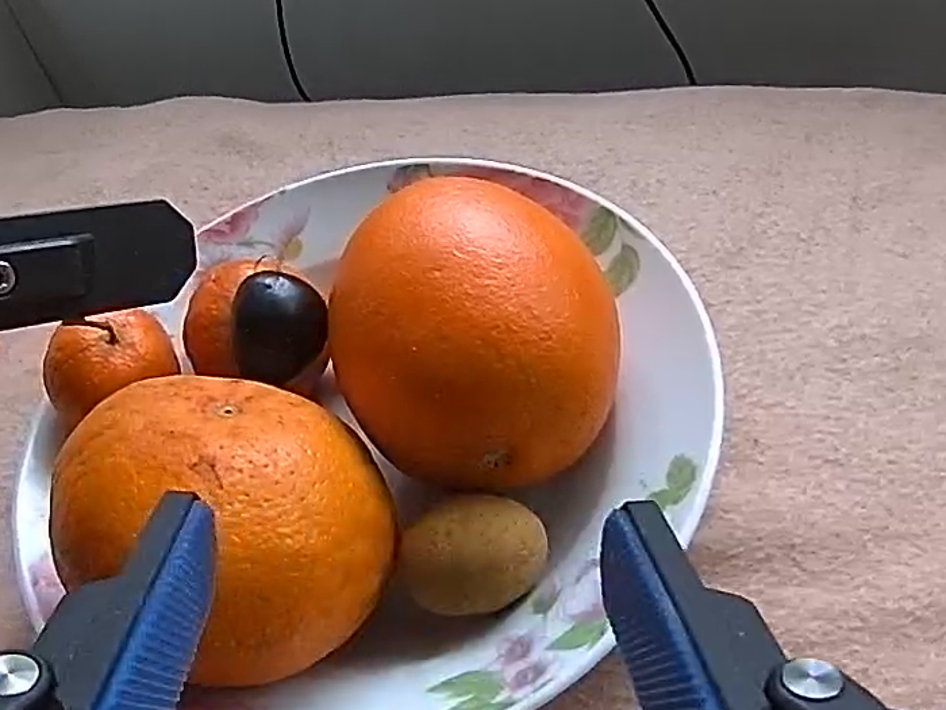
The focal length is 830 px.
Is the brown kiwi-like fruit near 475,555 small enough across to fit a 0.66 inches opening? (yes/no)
No
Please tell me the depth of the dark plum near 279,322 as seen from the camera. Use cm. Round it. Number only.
19
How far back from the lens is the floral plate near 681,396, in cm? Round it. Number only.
17
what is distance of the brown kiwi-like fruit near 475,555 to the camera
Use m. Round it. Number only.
0.16
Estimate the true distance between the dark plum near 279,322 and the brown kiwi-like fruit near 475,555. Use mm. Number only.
68
